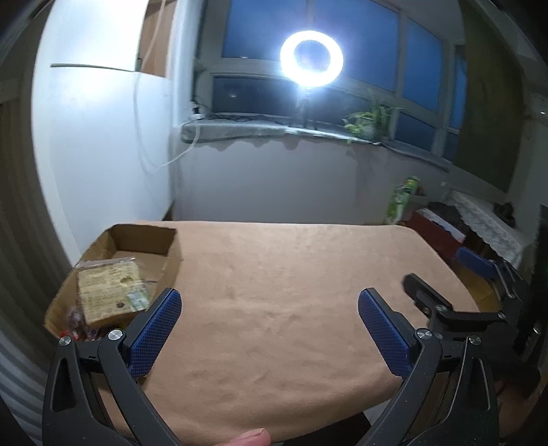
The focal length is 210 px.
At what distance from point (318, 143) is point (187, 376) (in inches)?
34.64

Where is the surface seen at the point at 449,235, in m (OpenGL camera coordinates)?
(0.827, -0.033, -0.709)

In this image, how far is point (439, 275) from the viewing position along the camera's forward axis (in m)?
0.383

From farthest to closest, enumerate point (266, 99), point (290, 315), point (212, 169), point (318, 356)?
point (266, 99), point (212, 169), point (290, 315), point (318, 356)

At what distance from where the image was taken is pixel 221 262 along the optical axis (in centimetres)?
38.1

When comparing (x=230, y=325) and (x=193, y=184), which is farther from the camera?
(x=193, y=184)

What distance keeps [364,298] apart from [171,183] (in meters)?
0.874

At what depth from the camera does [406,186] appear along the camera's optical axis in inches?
36.15

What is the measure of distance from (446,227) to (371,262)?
0.733 meters

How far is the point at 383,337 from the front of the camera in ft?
0.247

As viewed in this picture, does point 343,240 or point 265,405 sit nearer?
point 265,405

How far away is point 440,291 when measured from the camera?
338mm

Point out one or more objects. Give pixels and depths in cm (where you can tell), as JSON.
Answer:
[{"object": "tan cloth", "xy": [281, 274], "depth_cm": 37.1}, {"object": "clear snack packet", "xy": [109, 292]}, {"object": "open cardboard box", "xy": [144, 238], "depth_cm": 35.1}]

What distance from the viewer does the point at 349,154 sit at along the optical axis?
860mm

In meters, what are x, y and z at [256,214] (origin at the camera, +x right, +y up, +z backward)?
(-0.065, 0.063, -0.955)

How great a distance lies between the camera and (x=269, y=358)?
231mm

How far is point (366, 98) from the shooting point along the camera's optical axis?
1380 mm

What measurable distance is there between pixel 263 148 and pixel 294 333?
0.719 metres
